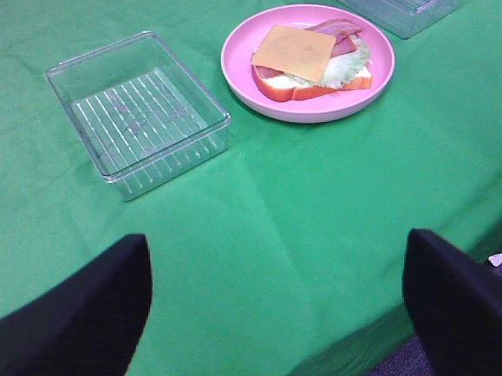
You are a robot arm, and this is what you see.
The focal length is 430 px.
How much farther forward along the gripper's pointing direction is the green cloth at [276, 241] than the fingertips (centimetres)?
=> 23.7 centimetres
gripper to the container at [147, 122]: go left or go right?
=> left
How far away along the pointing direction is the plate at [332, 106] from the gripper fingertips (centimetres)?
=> 37.8 centimetres
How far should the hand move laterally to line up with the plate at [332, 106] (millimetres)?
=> 71 millimetres right
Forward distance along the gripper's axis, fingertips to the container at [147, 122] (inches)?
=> 14.7 inches
